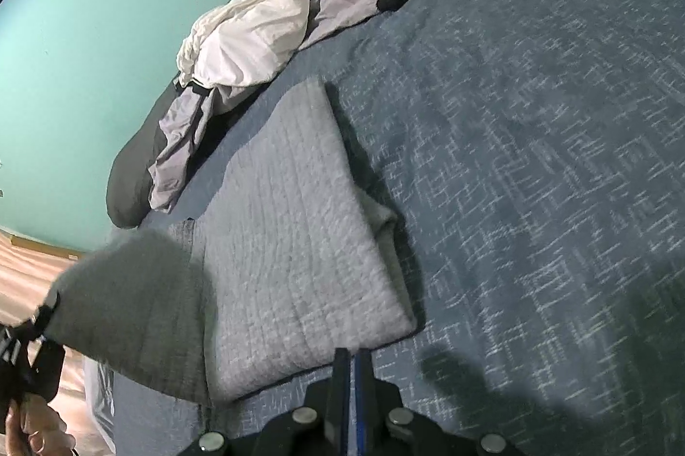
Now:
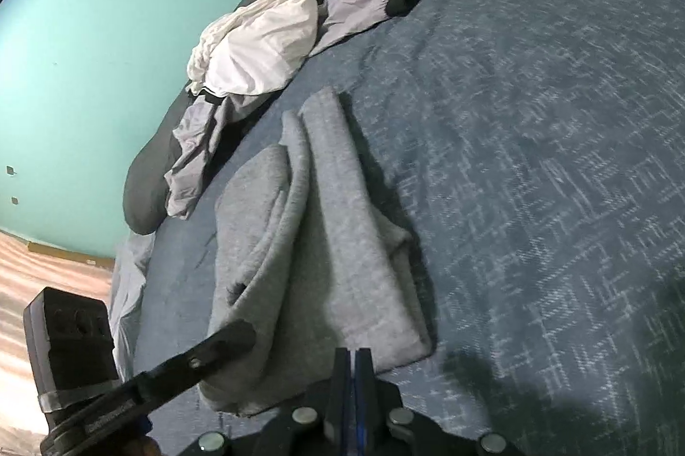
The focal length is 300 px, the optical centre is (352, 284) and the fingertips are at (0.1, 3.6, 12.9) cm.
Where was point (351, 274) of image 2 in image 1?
[336, 251]
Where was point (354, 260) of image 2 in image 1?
[339, 237]
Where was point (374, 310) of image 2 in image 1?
[358, 285]
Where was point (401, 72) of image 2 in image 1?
[390, 62]
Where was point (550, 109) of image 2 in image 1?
[538, 94]
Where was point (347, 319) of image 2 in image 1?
[329, 295]
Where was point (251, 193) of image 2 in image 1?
[237, 182]
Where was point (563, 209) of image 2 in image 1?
[553, 185]
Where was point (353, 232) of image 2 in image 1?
[337, 210]
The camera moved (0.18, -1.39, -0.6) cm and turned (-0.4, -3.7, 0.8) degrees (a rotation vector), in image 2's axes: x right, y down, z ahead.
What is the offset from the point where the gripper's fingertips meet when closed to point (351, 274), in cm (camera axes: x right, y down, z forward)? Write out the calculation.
Match in image 1: (336, 251)
Lens distortion: small
Without the rotation = (336, 251) rotated by (0.4, 3.7, -0.8) degrees = (355, 249)
Disparity in y = 249 - 274 = -25 px
Pixels from centre = 249 - 284 = -35 px
Depth = (focal length * move down - pixels from centre * move ahead) / disparity = (300 * (-1.39) - (-35) * (-0.6)) / (-25) = (-417 - 21) / (-25) = -438 / (-25) = 17.5 cm
Right of the camera = (x - centre x) * depth / focal length = (351 - 352) * 17.5 / 300 = -0.1 cm
Down from the camera = (y - centre y) * depth / focal length = (274 - 284) * 17.5 / 300 = -0.6 cm
Offset = (right, down, depth) - fingertips = (-0.1, -0.6, 17.5) - (0.1, 3.6, 12.9) = (-0.2, -4.2, 4.6) cm
Would closing now pinch that exact spot? no
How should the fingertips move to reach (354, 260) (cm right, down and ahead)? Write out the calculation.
Match in image 1: (339, 237)
Lens distortion: small
Without the rotation = (339, 237) rotated by (0.4, 3.7, -0.8) degrees = (358, 235)
Disparity in y = 235 - 260 = -25 px
Pixels from centre = 235 - 284 = -49 px
Depth = (focal length * move down - pixels from centre * move ahead) / disparity = (300 * (-1.39) - (-49) * (-0.6)) / (-25) = (-417 - 29.4) / (-25) = -446.4 / (-25) = 17.9 cm
Right of the camera = (x - centre x) * depth / focal length = (354 - 352) * 17.9 / 300 = 0.1 cm
Down from the camera = (y - centre y) * depth / focal length = (260 - 284) * 17.9 / 300 = -1.4 cm
Offset = (right, down, depth) - fingertips = (0.1, -1.4, 17.9) - (0.1, 3.6, 12.9) = (0.0, -5.0, 5.0) cm
Would closing now pinch that exact spot? no
